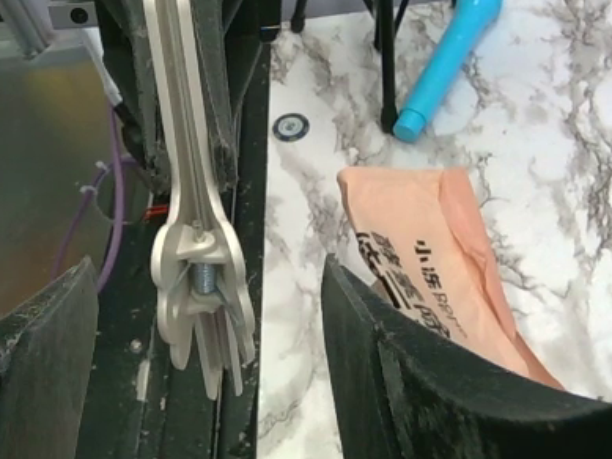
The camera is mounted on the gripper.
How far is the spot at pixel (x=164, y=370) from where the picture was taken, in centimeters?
~53.3 centimeters
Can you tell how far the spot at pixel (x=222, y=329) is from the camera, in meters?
~0.159 meters
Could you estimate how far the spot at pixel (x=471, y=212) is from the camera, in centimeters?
~44.6 centimeters
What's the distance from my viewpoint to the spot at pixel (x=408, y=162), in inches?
~24.7 inches
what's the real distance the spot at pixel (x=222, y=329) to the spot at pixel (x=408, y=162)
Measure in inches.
~19.4 inches
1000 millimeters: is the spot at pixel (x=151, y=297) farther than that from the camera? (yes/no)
no
